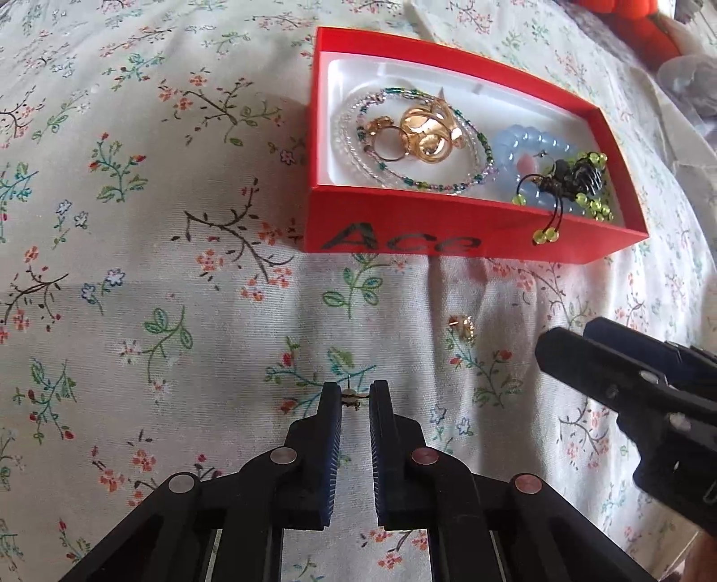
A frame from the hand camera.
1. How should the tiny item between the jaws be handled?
Grip it gently and keep the jaws steady so it doesn't slip out or bend.
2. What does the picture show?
A black gripper holds a tiny metallic item over a floral cloth, near an open container of jewellery.
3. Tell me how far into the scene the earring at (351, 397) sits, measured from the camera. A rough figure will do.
~13cm
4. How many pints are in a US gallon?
There are 8 pints in a US gallon.
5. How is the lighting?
Soft daylight with some shadows
